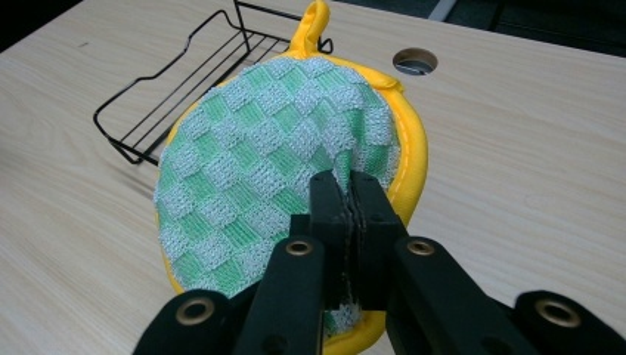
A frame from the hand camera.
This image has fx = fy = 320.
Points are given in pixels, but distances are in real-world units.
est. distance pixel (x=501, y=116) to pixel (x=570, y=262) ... 14.5 centimeters.
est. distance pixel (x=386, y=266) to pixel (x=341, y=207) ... 1.8 centimeters.
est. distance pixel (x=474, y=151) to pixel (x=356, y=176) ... 23.1 centimeters.
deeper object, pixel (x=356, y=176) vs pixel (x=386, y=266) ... Pixel (x=356, y=176).
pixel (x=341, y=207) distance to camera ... 8.4 centimeters.
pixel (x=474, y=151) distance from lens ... 29.2 centimeters.
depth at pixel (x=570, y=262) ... 23.2 centimeters.
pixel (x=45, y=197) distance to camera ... 31.5 centimeters.
